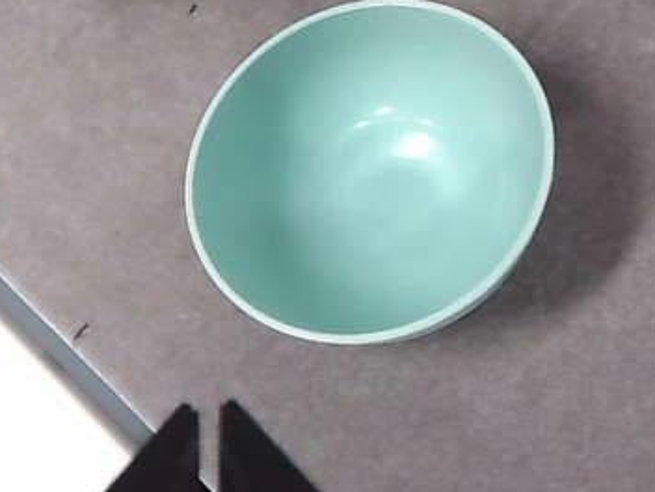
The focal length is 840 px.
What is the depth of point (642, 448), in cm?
26.1
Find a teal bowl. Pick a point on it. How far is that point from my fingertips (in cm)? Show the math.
Where the fingertips would meet: at (211, 430), depth ~ 12.3 cm
Teal bowl: at (369, 174), depth ~ 32.6 cm
Ahead = object depth - fingertip depth = 32.6 - 12.3 = 20.3 cm
Right of the fingertips ~ 6.3 cm
Down from the fingertips ~ -5.1 cm
Total distance = sqrt(ahead**2 + right**2 + down**2) = sqrt(20.3**2 + 6.3**2 + (-5.1)**2) = 21.9 cm
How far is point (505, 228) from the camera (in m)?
0.283
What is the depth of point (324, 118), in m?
0.327
